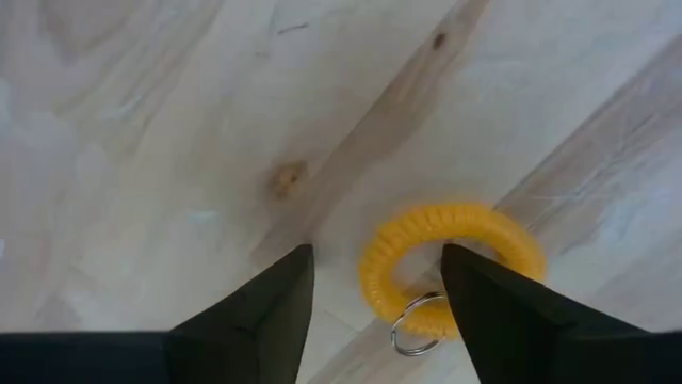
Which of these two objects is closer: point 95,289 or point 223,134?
point 223,134

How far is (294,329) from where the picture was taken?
81 millimetres

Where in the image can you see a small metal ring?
[415,326]

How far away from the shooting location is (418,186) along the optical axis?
0.341 ft

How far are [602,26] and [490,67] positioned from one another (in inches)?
1.14

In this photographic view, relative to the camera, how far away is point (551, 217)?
0.349ft

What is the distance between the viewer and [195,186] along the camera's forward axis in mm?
106

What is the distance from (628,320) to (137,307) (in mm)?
173

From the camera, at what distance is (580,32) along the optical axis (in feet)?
0.290

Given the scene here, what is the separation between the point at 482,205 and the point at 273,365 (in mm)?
74

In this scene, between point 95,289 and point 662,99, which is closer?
point 662,99

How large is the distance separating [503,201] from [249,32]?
0.286 feet

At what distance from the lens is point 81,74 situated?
3.75 inches

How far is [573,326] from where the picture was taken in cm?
5.7

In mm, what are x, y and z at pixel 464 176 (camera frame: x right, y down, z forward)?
(36, -6, 103)

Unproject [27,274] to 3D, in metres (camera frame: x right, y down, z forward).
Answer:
(-0.110, 0.027, 0.119)

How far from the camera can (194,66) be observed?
0.308ft
